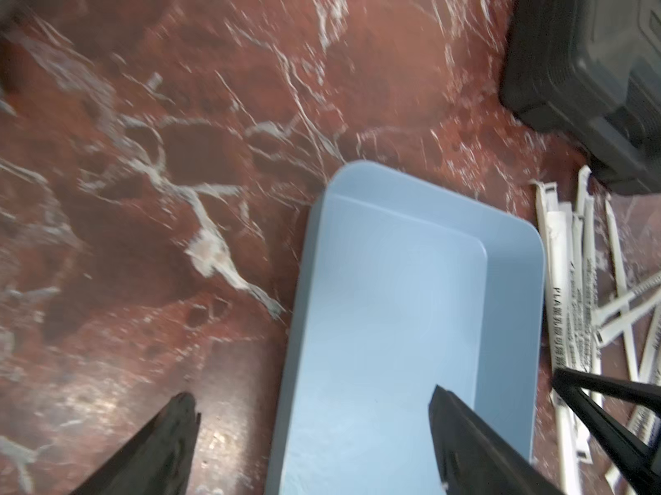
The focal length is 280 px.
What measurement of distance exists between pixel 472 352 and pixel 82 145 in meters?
0.29

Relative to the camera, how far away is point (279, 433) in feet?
0.54

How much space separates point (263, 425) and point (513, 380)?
0.653 feet

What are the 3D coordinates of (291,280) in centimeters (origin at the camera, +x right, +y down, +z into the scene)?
(-2.5, 1.9, 17.4)

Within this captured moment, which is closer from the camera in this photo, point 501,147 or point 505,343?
point 505,343

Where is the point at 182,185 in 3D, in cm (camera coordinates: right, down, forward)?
(-8.2, -3.2, 14.9)

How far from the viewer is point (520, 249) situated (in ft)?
0.77

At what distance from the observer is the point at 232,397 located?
157 mm

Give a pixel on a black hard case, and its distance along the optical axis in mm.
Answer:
[612,85], 227 mm

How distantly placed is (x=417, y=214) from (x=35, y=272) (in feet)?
0.73

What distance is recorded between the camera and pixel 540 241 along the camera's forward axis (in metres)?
0.23

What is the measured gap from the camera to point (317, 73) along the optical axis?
0.19 meters

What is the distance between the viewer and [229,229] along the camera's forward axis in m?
0.16

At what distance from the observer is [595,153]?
288 millimetres

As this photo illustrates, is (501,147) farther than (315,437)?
Yes

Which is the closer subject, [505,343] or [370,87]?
[370,87]

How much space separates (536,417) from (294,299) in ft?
0.88

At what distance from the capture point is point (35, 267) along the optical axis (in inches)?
4.75
